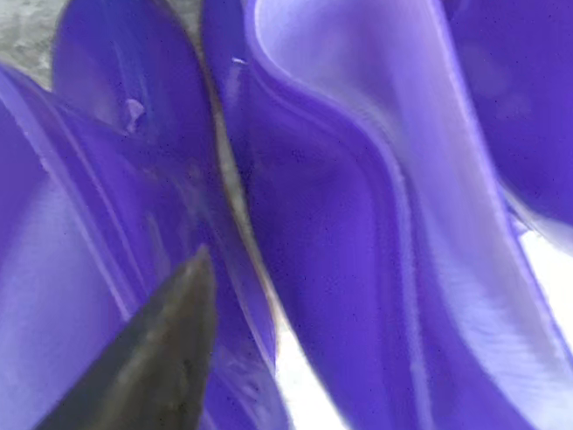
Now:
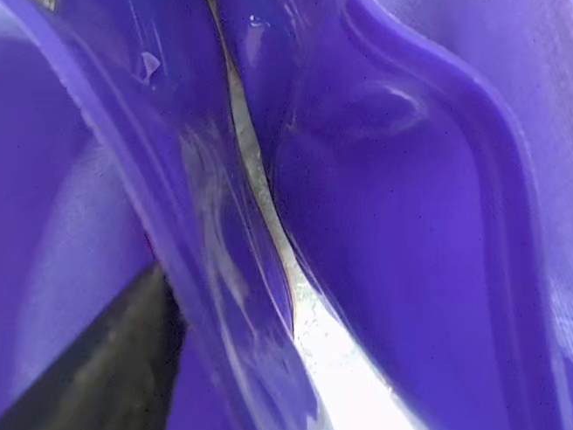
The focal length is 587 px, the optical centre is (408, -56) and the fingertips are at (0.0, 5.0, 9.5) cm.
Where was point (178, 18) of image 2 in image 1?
[163, 66]
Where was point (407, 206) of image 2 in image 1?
[329, 238]
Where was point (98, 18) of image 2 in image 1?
[90, 68]
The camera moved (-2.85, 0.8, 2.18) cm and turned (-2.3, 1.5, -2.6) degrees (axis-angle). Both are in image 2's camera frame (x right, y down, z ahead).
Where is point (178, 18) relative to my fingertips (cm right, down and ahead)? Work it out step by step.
Same point in image 1: (163, 66)
Lens distortion: small
Without the rotation = (163, 66) rotated by (2.3, -1.5, 2.6) degrees = (142, 31)
Parallax in x = 142 - 178 = -36 px
Pixels from centre = 142 - 408 = -266 px
Depth = (focal length * move right - pixels from centre * move ahead) / parallax = (587 * (-2.85) - (-266) * 2.18) / (-36) = (-1672.95 - (-579.88)) / (-36) = -1093.07 / (-36) = 30.4 cm
Right of the camera ~ -11.8 cm
Down from the camera ~ 3.6 cm
From the fingertips = (right, down, depth) - fingertips = (-11.8, 3.6, 30.4) - (0.0, 5.0, 9.5) = (-11.8, -1.4, 20.9) cm
Between the fingers? no
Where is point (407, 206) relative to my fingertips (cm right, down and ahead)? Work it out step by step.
Same point in image 1: (329, 238)
Lens distortion: small
Without the rotation = (329, 238) rotated by (2.3, -1.5, 2.6) degrees = (302, 206)
Parallax in x = 302 - 407 = -105 px
Pixels from centre = 302 - 408 = -106 px
Depth = (focal length * move right - pixels from centre * move ahead) / parallax = (587 * (-2.85) - (-106) * 2.18) / (-105) = (-1672.95 - (-231.08)) / (-105) = -1441.87 / (-105) = 13.7 cm
Right of the camera ~ 0.0 cm
Down from the camera ~ 5.7 cm
From the fingertips = (right, down, depth) - fingertips = (0.0, 5.7, 13.7) - (0.0, 5.0, 9.5) = (0.0, 0.7, 4.2) cm
Between the fingers? no
